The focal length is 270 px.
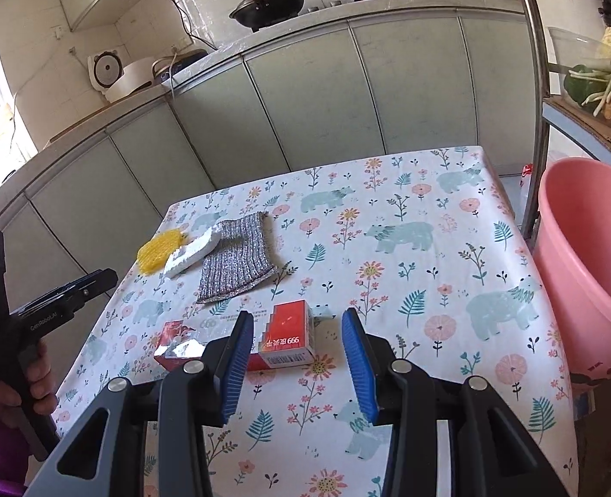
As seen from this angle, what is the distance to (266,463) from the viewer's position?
125mm

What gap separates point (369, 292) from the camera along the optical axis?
20.5cm

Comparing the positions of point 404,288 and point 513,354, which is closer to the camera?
point 513,354

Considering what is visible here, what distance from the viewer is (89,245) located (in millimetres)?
561

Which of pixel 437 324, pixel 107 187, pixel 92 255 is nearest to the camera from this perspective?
pixel 437 324

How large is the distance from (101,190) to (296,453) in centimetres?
82.8

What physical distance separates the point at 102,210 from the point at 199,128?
55.3cm

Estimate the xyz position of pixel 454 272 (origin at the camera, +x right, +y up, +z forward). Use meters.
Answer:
(0.118, -0.019, 0.187)

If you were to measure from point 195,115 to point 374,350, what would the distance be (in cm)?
112.8

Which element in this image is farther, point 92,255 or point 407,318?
point 92,255

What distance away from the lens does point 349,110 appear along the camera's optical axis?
857mm

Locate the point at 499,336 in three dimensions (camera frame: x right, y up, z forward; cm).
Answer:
(12.9, -5.8, 13.5)

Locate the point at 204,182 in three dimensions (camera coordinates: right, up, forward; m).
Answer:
(-0.451, 0.298, 1.104)

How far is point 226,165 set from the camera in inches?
42.81

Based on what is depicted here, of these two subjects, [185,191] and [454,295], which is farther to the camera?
[185,191]

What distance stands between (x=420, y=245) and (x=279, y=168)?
0.94 metres

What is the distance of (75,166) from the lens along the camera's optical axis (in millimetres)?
513

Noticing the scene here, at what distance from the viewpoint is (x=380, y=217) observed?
262 mm

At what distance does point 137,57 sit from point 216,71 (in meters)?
1.04

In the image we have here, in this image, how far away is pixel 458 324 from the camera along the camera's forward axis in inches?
6.14

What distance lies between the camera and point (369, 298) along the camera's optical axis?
199 millimetres

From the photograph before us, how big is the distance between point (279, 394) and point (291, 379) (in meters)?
0.01

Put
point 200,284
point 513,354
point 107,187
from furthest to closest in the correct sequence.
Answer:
point 107,187
point 200,284
point 513,354
